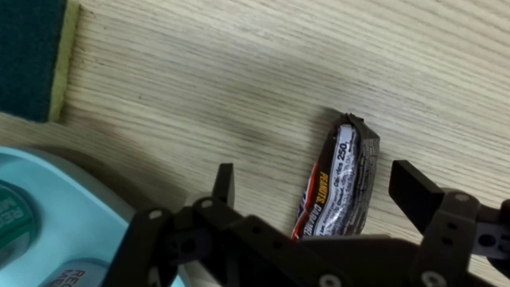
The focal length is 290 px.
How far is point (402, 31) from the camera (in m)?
0.15
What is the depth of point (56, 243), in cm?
19.4
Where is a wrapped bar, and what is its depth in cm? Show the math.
Position in the image: (338, 185)
Edges: (311, 173), (372, 189)
Size in the image = sqrt((372 - 311)^2 + (189 - 173)^2) = 63 px
Real size: about 3.4 cm
Distance = focal length * real size / size in the image = 290 * 3.4 / 63 = 15.7 cm
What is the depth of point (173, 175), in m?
0.18
